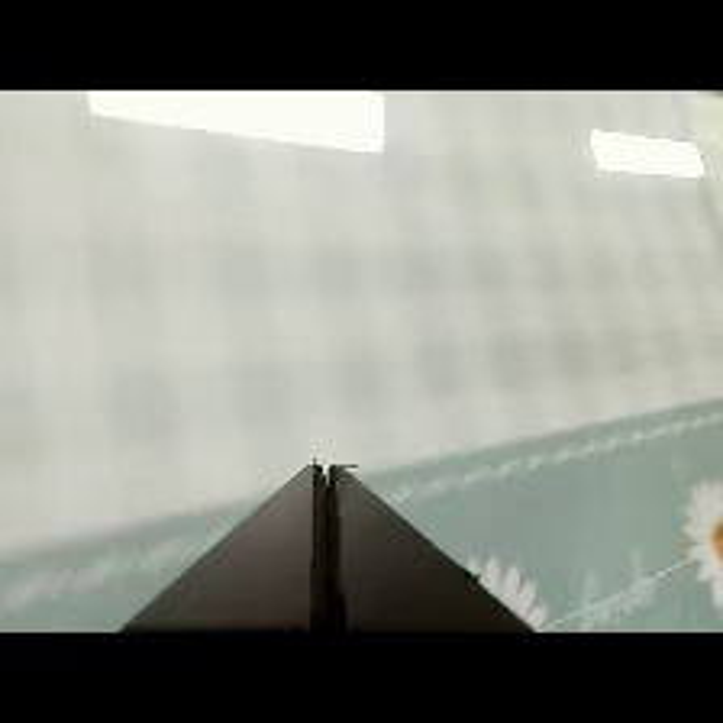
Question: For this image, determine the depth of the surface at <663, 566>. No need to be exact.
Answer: ~0.65 meters

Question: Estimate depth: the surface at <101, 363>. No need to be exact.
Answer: ~0.43 meters

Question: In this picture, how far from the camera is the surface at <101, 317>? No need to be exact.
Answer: ~0.43 meters

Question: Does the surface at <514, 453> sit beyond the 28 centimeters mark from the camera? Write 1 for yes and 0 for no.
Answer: 1

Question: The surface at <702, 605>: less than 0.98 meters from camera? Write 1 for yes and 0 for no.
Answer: 1

